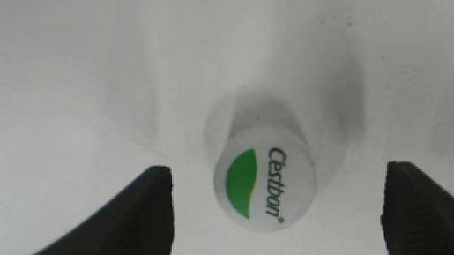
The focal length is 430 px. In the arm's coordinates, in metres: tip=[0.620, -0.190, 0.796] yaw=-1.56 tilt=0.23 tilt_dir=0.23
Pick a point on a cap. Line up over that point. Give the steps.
Cap: pixel (264, 180)
Going straight down, the gripper lands at: (280, 190)
Offset right in the image ~ -0.005 m
Offset up in the image ~ 0.003 m
Image right, in the arm's axes = (cos(yaw), sin(yaw)) = (cos(-1.56), sin(-1.56)) = (0.011, -1.000)
Image up, in the arm's axes = (-sin(yaw), cos(yaw)) = (1.000, 0.011)
Move = offset right * image right + offset up * image up = -0.005 * (0.011, -1.000) + 0.003 * (1.000, 0.011) = (0.003, 0.005) m
New position = tip + move = (0.620, -0.190) + (0.003, 0.005) = (0.623, -0.185) m
Distance to move = sqrt(0.003**2 + 0.005**2) = 0.006 m
Lined up before the move (within 0.02 m)? 0.006 < 0.02, so yes
